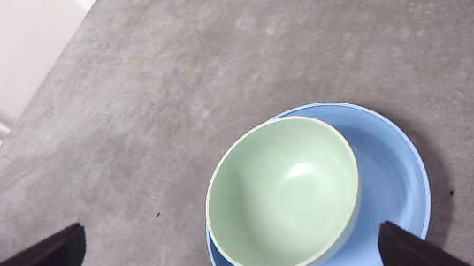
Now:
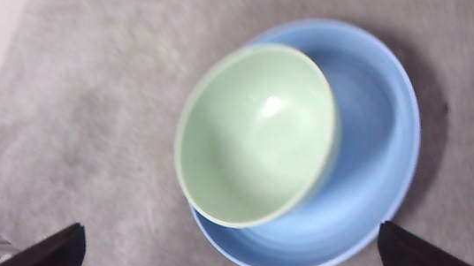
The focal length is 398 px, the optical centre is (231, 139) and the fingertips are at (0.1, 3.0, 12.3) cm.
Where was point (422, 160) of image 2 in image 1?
[429, 236]
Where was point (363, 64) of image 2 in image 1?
[382, 145]
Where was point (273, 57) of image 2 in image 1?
[304, 126]
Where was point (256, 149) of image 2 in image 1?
[277, 207]
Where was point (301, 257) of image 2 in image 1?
out of view
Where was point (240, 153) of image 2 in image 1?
[263, 208]
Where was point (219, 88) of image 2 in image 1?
[252, 147]
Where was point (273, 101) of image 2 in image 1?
[299, 166]
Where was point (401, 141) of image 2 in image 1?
[411, 217]
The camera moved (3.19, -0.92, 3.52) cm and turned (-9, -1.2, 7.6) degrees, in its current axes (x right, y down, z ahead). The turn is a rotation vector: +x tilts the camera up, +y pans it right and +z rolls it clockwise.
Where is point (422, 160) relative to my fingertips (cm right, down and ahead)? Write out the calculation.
Same point in image 1: (429, 236)
Lens distortion: small
Without the rotation = (429, 236) rotated by (9, 1.2, -7.6) degrees = (442, 146)
Shift in x = 442 - 422 = 20 px
Pixels from centre = 442 - 231 = 211 px
Depth = (focal length * move right - pixels from centre * move ahead) / shift = (398 * 3.19 - 211 * 3.52) / 20 = (1269.62 - 742.72) / 20 = 526.9 / 20 = 26.3 cm
Right of the camera ~ 12.5 cm
Down from the camera ~ 1.4 cm
Offset = (right, down, depth) - fingertips = (12.5, 1.4, 26.3) - (0.1, 3.0, 12.3) = (12.4, -1.6, 14.0) cm
Would the fingertips close on that exact spot? no
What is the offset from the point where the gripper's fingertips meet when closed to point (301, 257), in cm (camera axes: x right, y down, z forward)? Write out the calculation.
Same point in image 1: out of view, so can't triangulate
Estimated depth ~ 28.2 cm
Right of the camera = (x - centre x) * depth / focal length = (301 - 231) * 28.2 / 398 = 5.0 cm
Down from the camera = (y - centre y) * depth / focal length = (257 - 139) * 28.2 / 398 = 8.4 cm
Offset = (right, down, depth) - fingertips = (5.0, 8.4, 28.2) - (0.1, 3.0, 12.3) = (4.9, 5.4, 15.9) cm
Would the fingertips close on that exact spot? no
